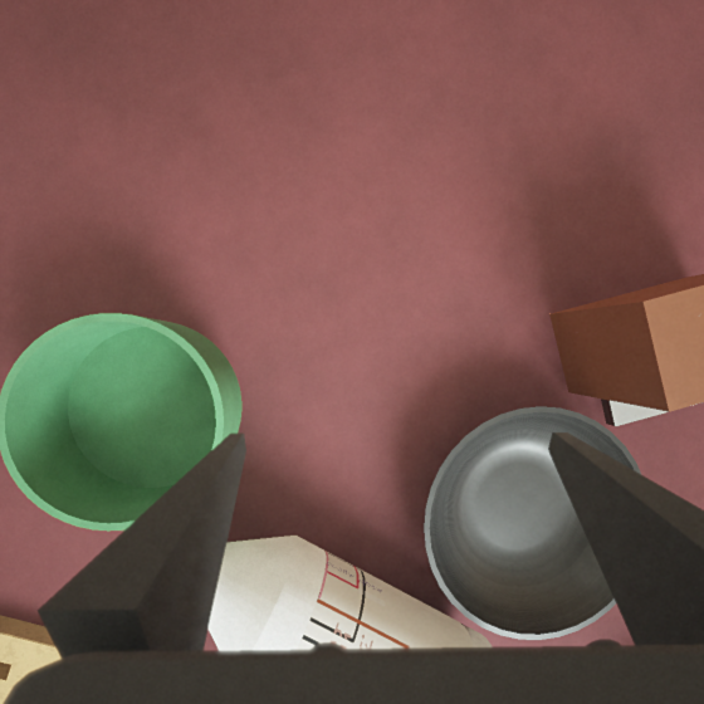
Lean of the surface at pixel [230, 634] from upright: 57 deg
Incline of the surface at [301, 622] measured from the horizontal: 27 deg
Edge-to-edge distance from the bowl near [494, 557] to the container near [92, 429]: 11.2cm
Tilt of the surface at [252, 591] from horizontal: 42 deg
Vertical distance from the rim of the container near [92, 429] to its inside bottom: 4.8cm
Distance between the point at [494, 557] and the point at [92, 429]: 25.3cm
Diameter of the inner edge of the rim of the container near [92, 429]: 9.5cm
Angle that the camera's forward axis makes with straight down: 5 deg
